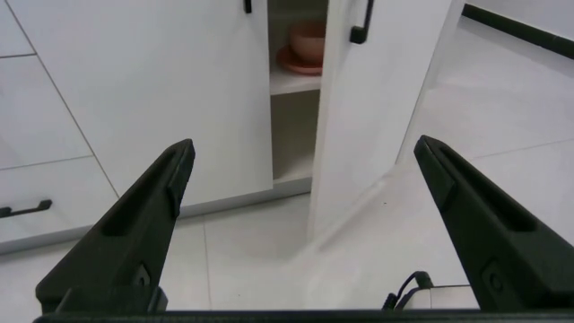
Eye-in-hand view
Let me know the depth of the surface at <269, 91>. Close to 0.628 m.
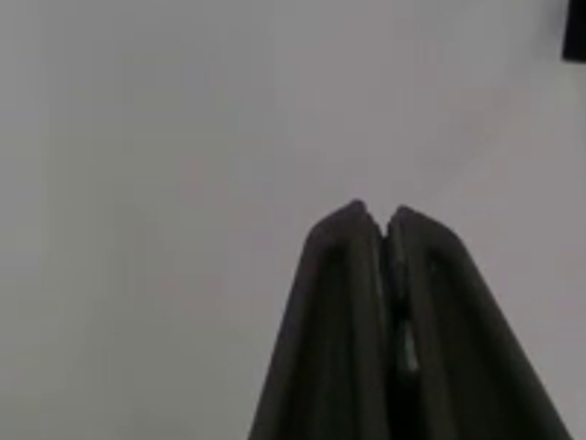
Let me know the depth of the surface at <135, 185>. Close to 0.431 m.
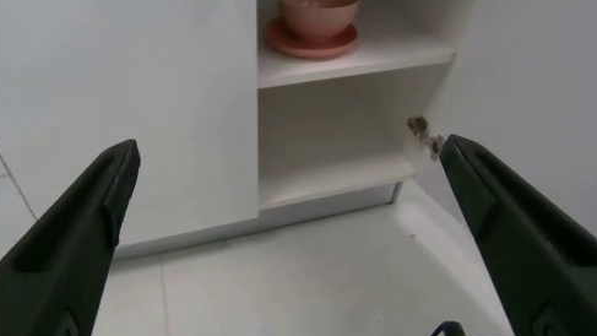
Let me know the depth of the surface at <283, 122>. Close to 0.980 m.
